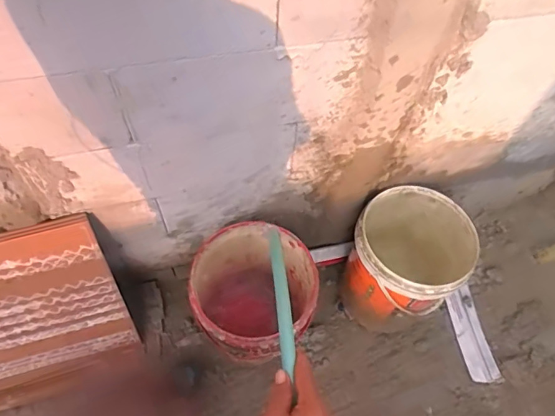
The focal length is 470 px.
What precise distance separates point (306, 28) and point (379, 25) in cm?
12.4

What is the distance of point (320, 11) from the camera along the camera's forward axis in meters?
0.756

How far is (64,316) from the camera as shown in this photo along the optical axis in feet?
4.052

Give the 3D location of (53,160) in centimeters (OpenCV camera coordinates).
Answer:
(-43.7, -9.2, 91.4)

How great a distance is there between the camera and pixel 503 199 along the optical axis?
5.282ft

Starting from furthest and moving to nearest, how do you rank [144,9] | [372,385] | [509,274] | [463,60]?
1. [509,274]
2. [372,385]
3. [463,60]
4. [144,9]

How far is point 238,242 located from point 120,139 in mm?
511

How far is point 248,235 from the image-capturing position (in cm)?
129.4

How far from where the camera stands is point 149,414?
133.2 centimetres

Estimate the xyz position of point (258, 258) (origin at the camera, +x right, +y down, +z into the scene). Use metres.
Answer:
(-0.058, 0.150, 1.405)

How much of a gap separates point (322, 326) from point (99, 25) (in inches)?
43.95

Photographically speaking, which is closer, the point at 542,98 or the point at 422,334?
the point at 542,98

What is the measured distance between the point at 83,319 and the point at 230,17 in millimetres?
926

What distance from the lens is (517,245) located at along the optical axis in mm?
1744

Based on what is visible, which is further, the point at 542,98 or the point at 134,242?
the point at 134,242

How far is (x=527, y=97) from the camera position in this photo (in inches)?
43.39

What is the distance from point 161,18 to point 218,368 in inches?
40.03

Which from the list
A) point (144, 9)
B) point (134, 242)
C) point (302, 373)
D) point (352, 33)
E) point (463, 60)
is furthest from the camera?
point (134, 242)

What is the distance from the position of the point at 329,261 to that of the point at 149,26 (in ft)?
3.519

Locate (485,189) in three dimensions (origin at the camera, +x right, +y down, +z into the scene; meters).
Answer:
(0.667, -0.061, 1.505)

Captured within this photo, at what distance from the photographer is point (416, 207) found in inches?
53.90

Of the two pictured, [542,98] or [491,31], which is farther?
[542,98]

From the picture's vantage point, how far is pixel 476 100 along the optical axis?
3.512 feet
